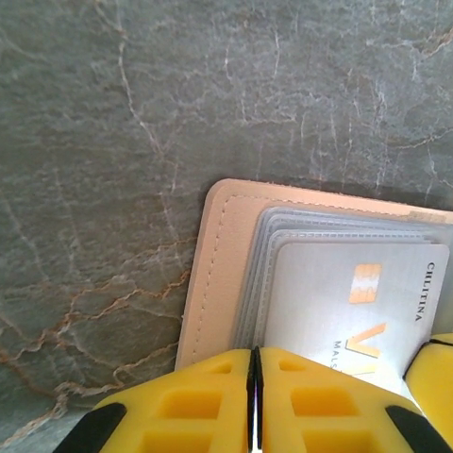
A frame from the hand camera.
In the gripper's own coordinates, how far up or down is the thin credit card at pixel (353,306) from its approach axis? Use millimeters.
up: 10 mm
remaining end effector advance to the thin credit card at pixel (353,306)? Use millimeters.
11 mm
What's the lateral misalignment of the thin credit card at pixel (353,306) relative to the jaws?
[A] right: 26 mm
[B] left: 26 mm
[A]
